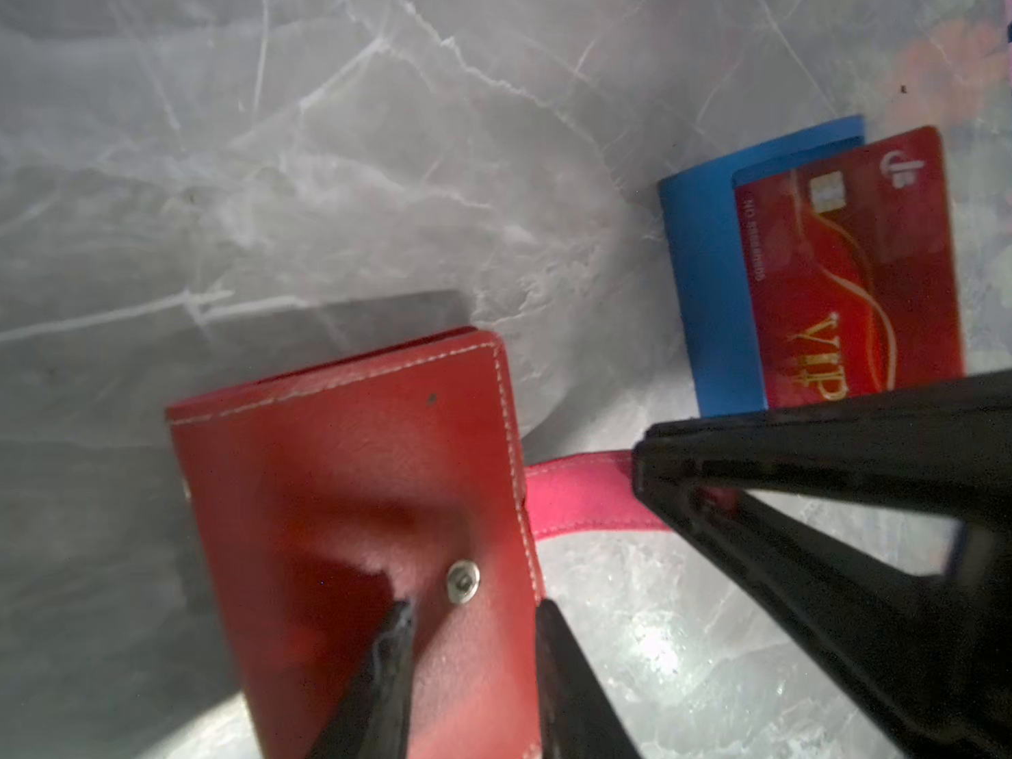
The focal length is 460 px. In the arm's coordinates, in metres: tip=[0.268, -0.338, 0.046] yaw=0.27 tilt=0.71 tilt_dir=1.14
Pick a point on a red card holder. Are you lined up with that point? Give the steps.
Red card holder: at (354, 473)
Spot straight below the gripper: (463, 598)
Error right in the picture ≈ -0.024 m
Error up in the picture ≈ 0.029 m
Picture right, in the arm's axes = (cos(yaw), sin(yaw)) = (cos(0.27), sin(0.27)) = (0.964, 0.267)
Picture up, in the arm's axes = (-sin(yaw), cos(yaw)) = (-0.267, 0.964)
Move = error right × picture right + error up × picture up = -0.024 × (0.964, 0.267) + 0.029 × (-0.267, 0.964) = (-0.031, 0.022) m
Target = tip + move = (0.268, -0.338) + (-0.031, 0.022) = (0.237, -0.316) m
Distance to move = √((-0.031)² + 0.022²) = 0.038 m
Lined up (within 0.02 m)? 0.038 ≥ 0.02, so no
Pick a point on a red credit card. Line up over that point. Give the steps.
Red credit card: at (846, 222)
Spot straight below the gripper: (463, 598)
Error right in the picture ≈ 0.123 m
Error up in the picture ≈ 0.093 m
Picture right, in the arm's axes = (cos(yaw), sin(yaw)) = (cos(0.27), sin(0.27)) = (0.964, 0.267)
Picture up, in the arm's axes = (-sin(yaw), cos(yaw)) = (-0.267, 0.964)
Move = error right × picture right + error up × picture up = 0.123 × (0.964, 0.267) + 0.093 × (-0.267, 0.964) = (0.094, 0.122) m
Target = tip + move = (0.268, -0.338) + (0.094, 0.122) = (0.362, -0.216) m
Distance to move = √(0.094² + 0.122²) = 0.154 m
Lined up already (within 0.02 m)? 0.154 ≥ 0.02, so no
